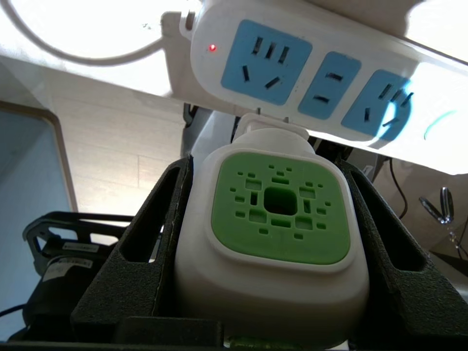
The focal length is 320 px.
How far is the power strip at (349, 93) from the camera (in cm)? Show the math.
Physical span ≈ 5.6 cm
Endpoints: (332, 140), (374, 29)
Span in the image = sqrt((374 - 332)^2 + (140 - 29)^2) = 119 px
Depth = focal length * physical span / span in the image = 320 * 5.6 / 119 = 15.1 cm
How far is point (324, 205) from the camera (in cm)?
8.4
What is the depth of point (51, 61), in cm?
18.9
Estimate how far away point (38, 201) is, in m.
1.307
